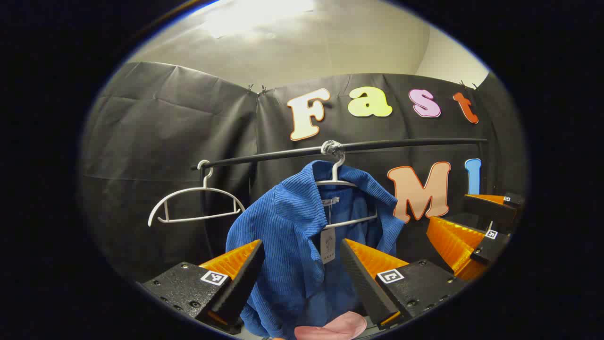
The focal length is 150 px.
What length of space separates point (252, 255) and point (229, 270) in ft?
0.10

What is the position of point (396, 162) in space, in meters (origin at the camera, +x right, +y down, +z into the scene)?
(0.398, -0.048, 0.546)

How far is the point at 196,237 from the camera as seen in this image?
0.43 m

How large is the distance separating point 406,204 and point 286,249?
0.52 m

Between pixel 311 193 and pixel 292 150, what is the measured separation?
14.9 centimetres

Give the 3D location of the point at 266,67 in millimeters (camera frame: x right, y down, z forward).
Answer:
(-314, -1062, 1011)

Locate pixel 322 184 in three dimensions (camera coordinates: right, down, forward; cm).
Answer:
(3.7, 2.5, 25.6)

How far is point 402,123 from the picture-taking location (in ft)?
1.89

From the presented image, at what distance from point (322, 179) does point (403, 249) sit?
0.56m

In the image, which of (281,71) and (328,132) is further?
(281,71)

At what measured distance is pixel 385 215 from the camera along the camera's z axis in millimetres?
230

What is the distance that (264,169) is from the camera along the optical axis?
84.5cm

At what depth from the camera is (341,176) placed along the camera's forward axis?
10.96 inches

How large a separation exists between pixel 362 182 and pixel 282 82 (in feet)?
4.02

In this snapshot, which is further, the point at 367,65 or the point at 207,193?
the point at 367,65

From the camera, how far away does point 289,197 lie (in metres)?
0.20

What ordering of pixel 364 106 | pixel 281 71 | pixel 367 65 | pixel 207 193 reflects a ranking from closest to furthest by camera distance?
pixel 207 193 → pixel 364 106 → pixel 367 65 → pixel 281 71

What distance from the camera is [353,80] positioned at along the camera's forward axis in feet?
2.46

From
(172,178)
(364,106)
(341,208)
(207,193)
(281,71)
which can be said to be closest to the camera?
(341,208)

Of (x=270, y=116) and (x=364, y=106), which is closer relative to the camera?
(x=364, y=106)

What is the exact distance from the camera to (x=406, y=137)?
55.8 cm

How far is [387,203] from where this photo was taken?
0.701 feet

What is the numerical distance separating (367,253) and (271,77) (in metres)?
1.47
